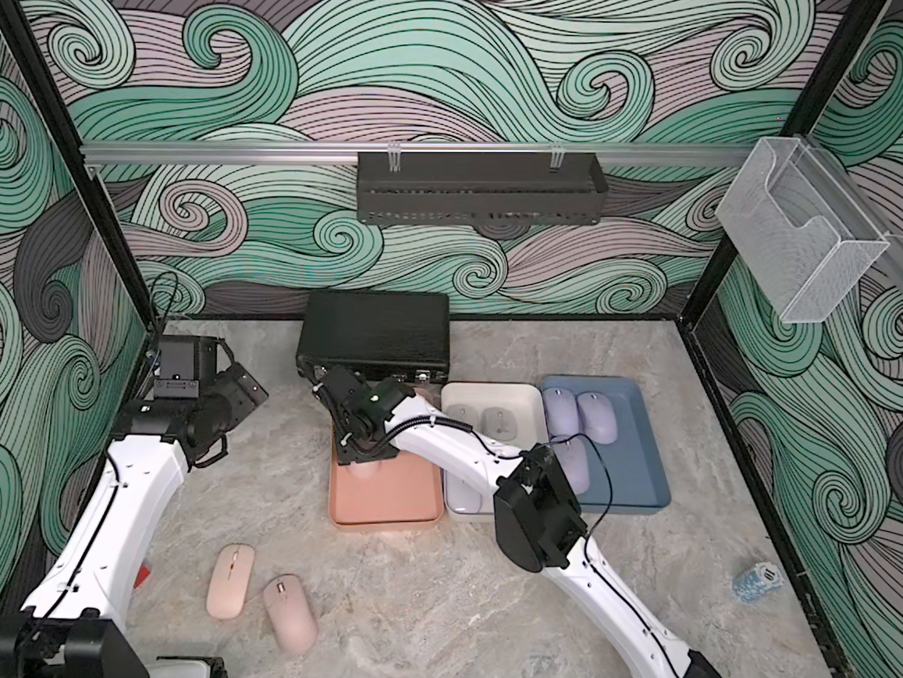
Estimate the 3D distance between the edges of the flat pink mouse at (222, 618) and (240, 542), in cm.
10.9
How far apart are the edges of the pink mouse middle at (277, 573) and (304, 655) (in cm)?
11.9
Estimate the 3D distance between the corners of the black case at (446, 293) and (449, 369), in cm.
20.9
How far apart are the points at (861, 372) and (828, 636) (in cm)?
40.4
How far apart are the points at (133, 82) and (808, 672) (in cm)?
133.0
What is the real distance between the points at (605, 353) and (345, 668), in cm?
77.3
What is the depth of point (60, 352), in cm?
95.9
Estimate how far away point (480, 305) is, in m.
1.254
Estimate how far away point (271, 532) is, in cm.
92.4
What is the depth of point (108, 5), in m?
0.815
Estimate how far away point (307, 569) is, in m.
0.888
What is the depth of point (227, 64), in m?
0.889
